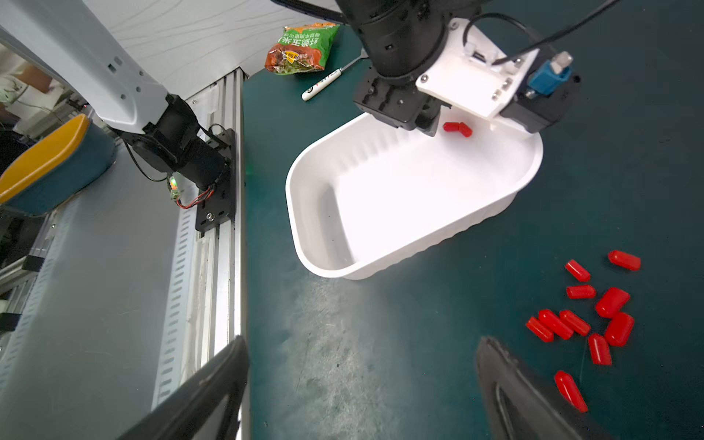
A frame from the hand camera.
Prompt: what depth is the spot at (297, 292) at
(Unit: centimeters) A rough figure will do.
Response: 31 centimeters

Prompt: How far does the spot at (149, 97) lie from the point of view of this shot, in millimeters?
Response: 310 millimeters

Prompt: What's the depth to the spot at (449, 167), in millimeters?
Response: 311 millimeters

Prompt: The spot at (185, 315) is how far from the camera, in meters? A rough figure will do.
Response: 0.35 meters

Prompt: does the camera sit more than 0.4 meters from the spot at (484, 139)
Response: no

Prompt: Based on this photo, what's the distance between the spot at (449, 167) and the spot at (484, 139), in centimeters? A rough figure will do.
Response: 5 centimeters

